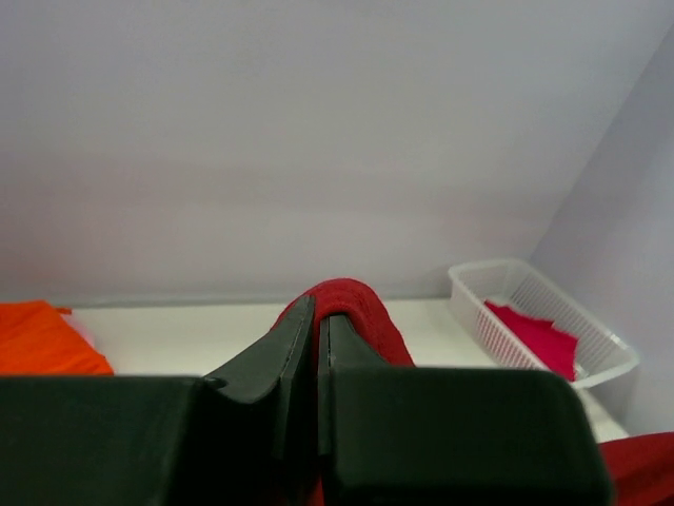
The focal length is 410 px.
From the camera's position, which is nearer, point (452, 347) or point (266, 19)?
point (266, 19)

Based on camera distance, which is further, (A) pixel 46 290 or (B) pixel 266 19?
(A) pixel 46 290

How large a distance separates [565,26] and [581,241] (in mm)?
456

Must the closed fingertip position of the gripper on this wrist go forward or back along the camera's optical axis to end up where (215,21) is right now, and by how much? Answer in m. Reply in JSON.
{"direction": "forward", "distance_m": 0.409}

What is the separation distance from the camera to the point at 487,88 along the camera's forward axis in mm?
734

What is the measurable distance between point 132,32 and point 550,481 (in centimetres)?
66.5

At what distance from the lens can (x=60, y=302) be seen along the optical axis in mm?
748

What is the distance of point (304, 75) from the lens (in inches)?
25.00

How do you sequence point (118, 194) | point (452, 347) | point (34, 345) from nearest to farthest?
point (34, 345) < point (118, 194) < point (452, 347)

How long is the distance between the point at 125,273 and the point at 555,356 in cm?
87.1

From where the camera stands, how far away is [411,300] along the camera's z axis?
38.19 inches

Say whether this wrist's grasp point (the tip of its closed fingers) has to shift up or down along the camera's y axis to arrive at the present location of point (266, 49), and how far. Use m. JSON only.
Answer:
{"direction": "up", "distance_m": 0.325}

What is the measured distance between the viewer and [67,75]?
0.548 metres

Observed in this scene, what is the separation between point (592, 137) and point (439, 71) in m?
0.421

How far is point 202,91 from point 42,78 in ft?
0.672

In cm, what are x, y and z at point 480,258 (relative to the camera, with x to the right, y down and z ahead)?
(36.4, -0.3, 101.1)

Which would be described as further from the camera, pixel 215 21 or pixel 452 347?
pixel 452 347

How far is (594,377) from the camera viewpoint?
737 mm

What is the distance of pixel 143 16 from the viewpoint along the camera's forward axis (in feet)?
1.749

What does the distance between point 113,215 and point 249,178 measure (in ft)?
0.767

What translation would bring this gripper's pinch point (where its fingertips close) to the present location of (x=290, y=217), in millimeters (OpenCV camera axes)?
(-76, -97, 634)

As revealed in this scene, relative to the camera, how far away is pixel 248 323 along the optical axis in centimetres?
79.9

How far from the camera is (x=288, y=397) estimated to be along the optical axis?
0.071 metres

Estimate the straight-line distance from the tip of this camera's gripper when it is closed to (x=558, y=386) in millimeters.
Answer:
118

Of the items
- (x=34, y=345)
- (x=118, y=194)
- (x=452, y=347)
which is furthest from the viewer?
(x=452, y=347)

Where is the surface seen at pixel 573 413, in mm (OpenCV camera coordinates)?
(19, 12, 32)

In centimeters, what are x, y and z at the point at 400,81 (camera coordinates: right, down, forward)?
(11.3, -29.7, 68.3)
